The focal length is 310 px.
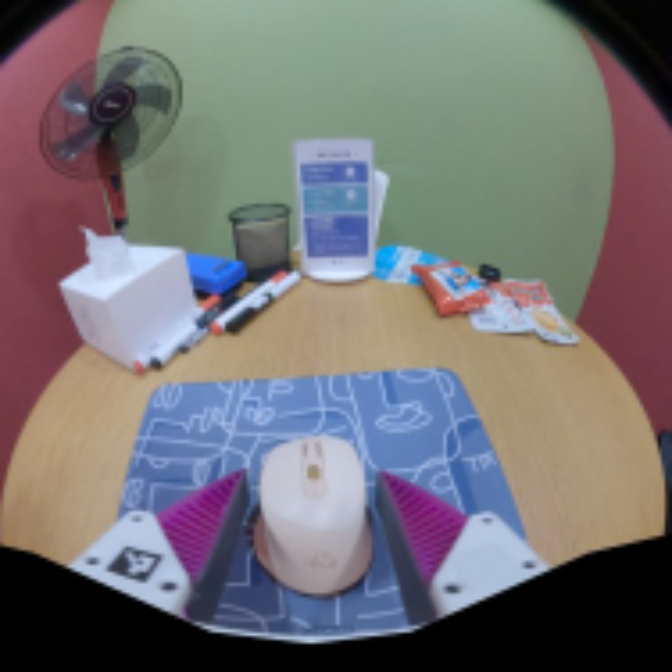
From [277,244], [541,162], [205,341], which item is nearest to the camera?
[205,341]

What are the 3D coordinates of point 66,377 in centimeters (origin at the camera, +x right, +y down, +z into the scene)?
(-32.9, 4.3, 27.3)

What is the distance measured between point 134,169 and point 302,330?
1265mm

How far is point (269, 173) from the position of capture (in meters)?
1.060

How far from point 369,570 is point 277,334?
0.258 metres

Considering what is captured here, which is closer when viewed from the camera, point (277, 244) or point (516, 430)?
point (516, 430)

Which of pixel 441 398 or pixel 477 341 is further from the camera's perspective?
pixel 477 341

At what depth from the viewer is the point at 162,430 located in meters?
0.228

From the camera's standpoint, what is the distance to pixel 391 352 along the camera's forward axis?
1.074 feet

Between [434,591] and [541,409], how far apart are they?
0.916 feet

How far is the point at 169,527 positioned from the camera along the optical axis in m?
0.084

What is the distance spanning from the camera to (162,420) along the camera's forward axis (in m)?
0.237

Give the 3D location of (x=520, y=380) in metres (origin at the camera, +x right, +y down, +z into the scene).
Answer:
(0.203, 0.044, 0.298)

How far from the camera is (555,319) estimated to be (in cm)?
39.6

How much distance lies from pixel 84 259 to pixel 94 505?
1333mm

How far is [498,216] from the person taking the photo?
3.614ft

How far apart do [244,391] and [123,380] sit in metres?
0.145

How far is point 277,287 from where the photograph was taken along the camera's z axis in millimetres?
400

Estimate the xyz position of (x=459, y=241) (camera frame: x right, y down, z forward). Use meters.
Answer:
(0.515, -0.398, 1.190)

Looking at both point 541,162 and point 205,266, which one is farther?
point 541,162

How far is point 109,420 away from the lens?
23.4cm

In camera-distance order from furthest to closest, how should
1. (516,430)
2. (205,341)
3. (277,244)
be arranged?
(277,244) → (205,341) → (516,430)
